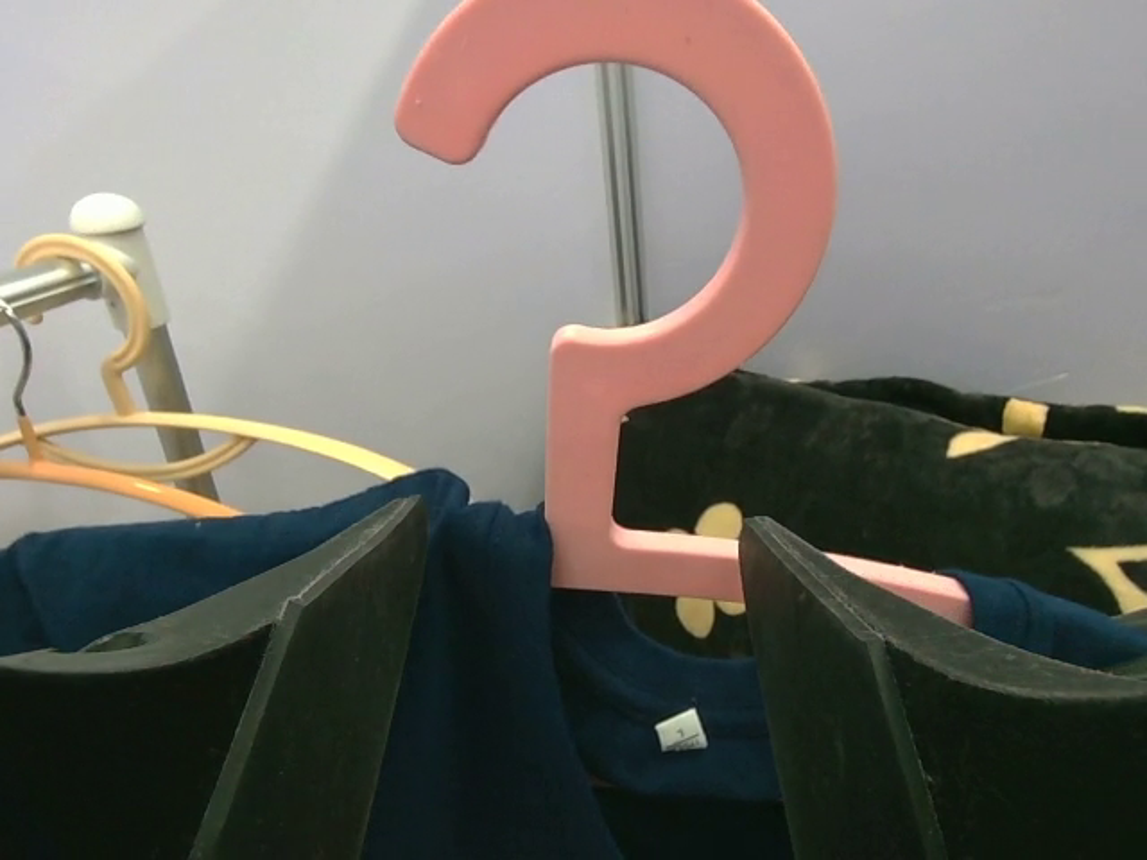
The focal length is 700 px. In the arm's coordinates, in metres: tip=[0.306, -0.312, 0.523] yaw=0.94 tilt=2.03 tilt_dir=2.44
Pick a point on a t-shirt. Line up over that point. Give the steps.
T-shirt: at (534, 690)
Spot straight below the gripper: (580, 523)
Gap right in the image ≈ -0.016 m
Gap up in the image ≈ -0.003 m
Image right, in the arm's axes = (cos(yaw), sin(yaw)) = (cos(0.94), sin(0.94)) = (0.590, 0.808)
Image up, in the arm's axes = (-sin(yaw), cos(yaw)) = (-0.808, 0.590)
Move = gap right · image right + gap up · image up = -0.016 · (0.590, 0.808) + (-0.003) · (-0.808, 0.590) = (-0.007, -0.015) m
Target = tip + move = (0.306, -0.312) + (-0.007, -0.015) = (0.299, -0.327) m
Distance to move = √((-0.007)² + (-0.015)²) = 0.017 m
Already lined up (within 0.02 m)? 0.017 < 0.02, so yes
